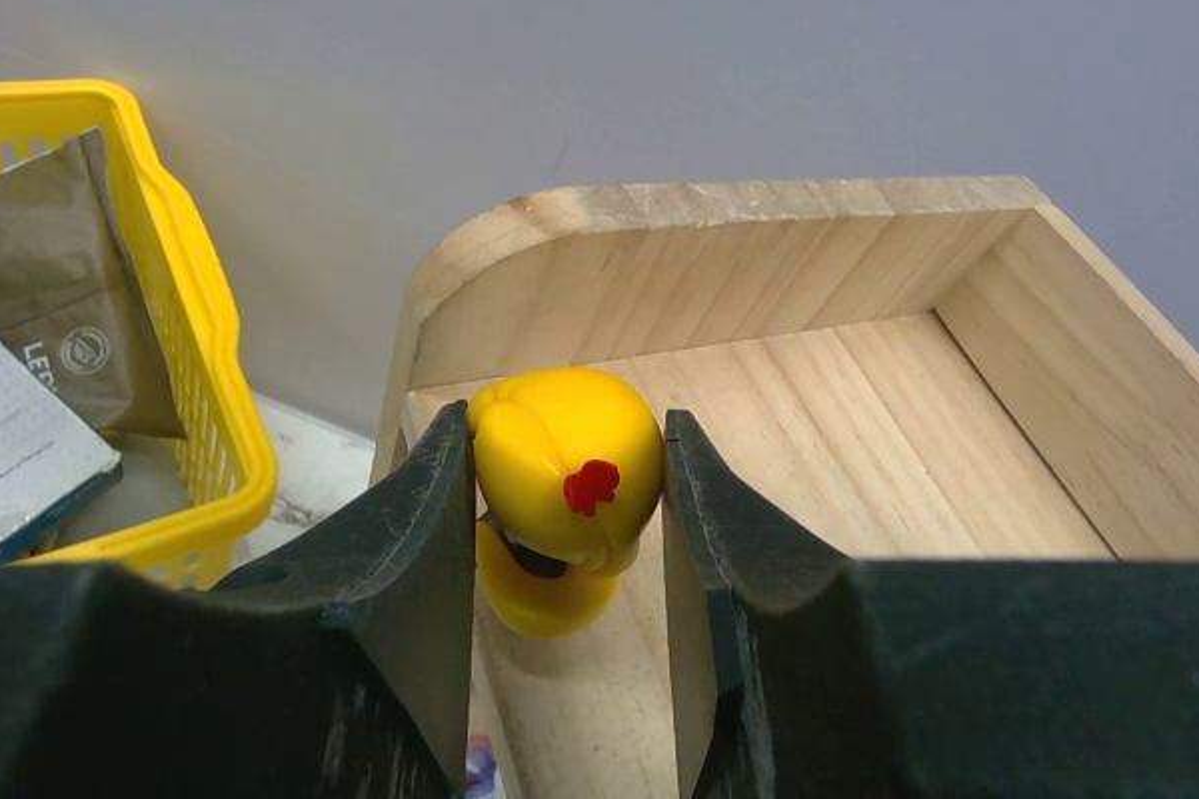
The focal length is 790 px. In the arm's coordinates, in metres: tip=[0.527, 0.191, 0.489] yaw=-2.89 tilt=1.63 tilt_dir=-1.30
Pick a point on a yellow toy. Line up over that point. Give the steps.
Yellow toy: pixel (570, 454)
Where the gripper would land: (576, 427)
Offset right in the picture: about -0.004 m
Offset up in the picture: about -0.016 m
Picture right, in the arm's axes = (cos(yaw), sin(yaw)) = (cos(-2.89), sin(-2.89)) = (-0.969, -0.249)
Picture up, in the arm's axes = (-sin(yaw), cos(yaw)) = (0.249, -0.969)
Move = offset right * picture right + offset up * picture up = -0.004 * (-0.969, -0.249) + (-0.016) * (0.249, -0.969) = (0.000, 0.017) m
Target = tip + move = (0.527, 0.191) + (0.000, 0.017) = (0.527, 0.208) m
Distance to move = sqrt(0.000^2 + 0.017^2) = 0.017 m
Lined up before moving (within 0.02 m)? 0.017 < 0.02, so yes
